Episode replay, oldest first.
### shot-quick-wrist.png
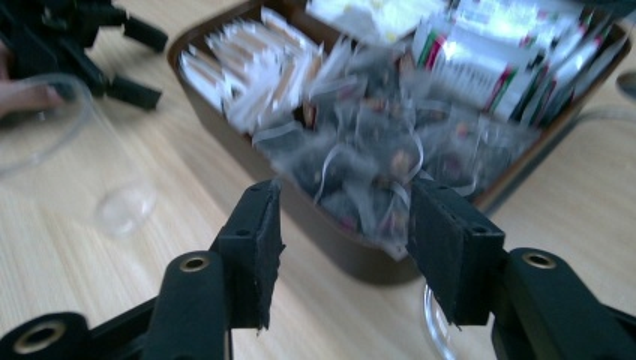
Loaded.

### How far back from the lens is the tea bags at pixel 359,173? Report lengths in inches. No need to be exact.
7

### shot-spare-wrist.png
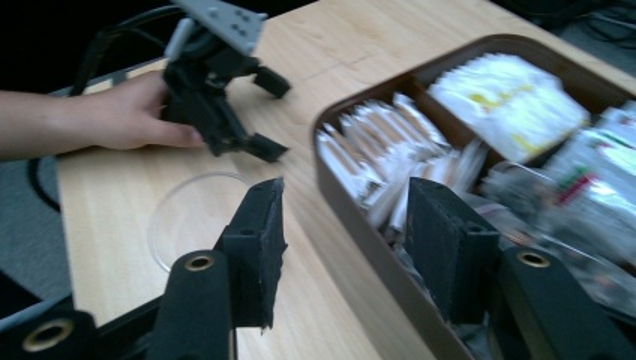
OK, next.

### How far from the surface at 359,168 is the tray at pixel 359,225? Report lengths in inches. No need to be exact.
2

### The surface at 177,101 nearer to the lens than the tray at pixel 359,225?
No

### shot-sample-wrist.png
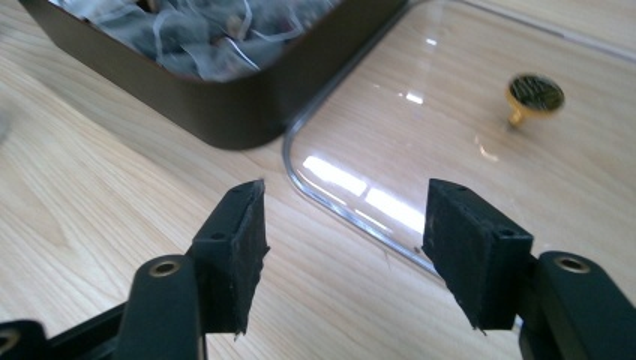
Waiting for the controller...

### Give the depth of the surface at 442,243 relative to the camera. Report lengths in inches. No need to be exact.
3

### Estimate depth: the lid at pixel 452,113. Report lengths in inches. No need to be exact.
9

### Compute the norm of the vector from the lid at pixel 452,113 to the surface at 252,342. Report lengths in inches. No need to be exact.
8

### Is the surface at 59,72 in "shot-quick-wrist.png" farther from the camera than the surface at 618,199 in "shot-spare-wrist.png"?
Yes

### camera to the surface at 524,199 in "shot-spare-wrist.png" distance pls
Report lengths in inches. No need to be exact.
9

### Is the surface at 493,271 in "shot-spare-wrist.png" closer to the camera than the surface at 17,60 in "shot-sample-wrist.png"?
Yes

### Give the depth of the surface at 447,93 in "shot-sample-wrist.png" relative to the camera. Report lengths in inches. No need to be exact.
10

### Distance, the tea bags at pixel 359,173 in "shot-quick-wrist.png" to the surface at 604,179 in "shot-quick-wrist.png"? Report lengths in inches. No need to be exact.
7

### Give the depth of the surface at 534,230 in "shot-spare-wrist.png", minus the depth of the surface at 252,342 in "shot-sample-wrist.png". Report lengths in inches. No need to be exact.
2

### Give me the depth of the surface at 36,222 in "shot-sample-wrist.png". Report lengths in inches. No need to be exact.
8

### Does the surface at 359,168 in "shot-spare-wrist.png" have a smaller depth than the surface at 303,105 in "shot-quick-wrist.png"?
No

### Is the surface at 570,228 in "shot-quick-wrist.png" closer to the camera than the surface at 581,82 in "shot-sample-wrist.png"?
Yes

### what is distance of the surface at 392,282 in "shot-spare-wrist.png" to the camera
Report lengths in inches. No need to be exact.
9

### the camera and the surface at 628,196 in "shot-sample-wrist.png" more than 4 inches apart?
Yes

